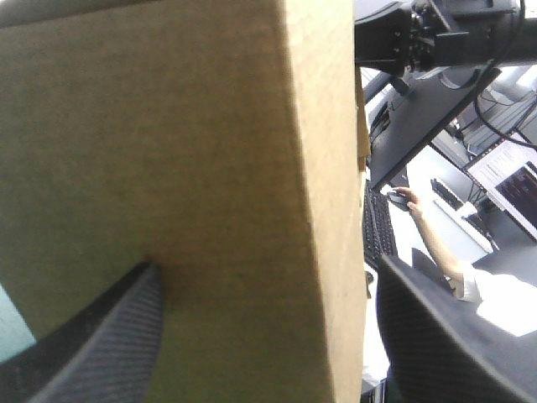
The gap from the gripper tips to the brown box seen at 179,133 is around 53 mm.
